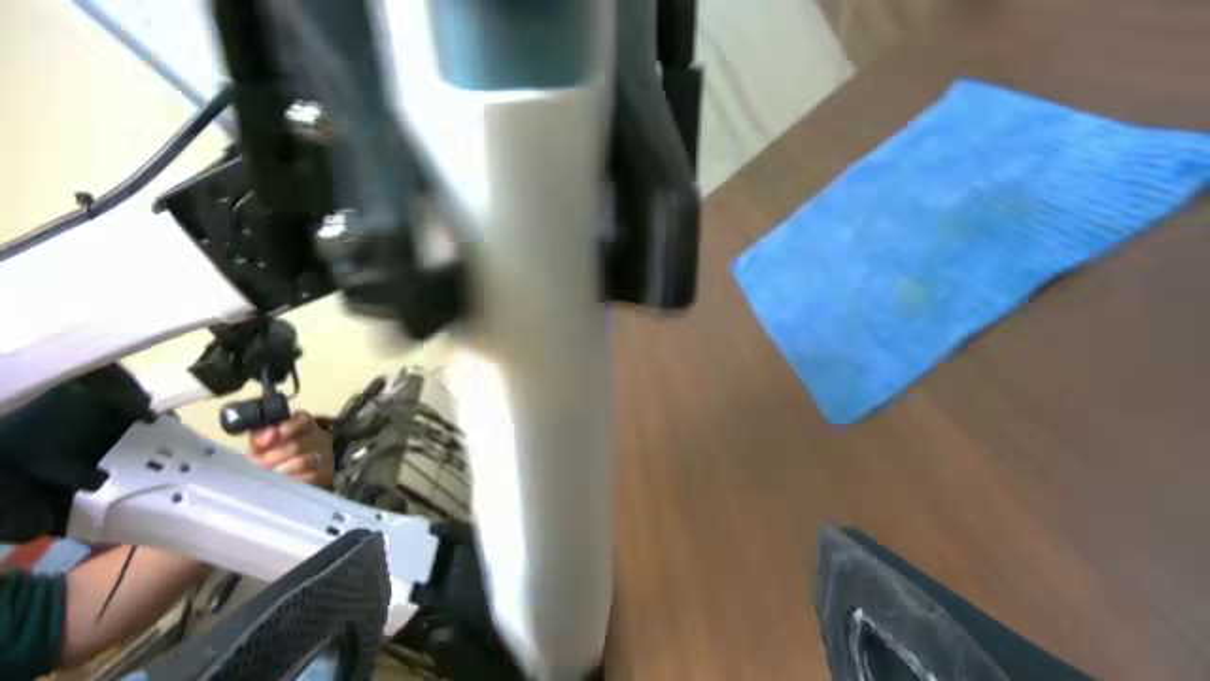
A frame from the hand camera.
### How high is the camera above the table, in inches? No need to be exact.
It's 15 inches up.

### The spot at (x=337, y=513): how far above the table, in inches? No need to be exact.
Its height is 9 inches.

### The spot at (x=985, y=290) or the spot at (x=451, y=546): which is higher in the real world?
It's the spot at (x=451, y=546).

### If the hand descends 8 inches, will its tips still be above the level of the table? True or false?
True

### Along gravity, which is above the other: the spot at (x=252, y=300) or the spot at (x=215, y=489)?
The spot at (x=252, y=300) is higher.

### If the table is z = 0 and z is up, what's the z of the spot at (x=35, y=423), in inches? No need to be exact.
It's 16 inches up.

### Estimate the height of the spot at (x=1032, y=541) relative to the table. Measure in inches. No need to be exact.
Its height is 0 inches.

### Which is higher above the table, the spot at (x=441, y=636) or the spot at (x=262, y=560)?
The spot at (x=262, y=560) is higher.

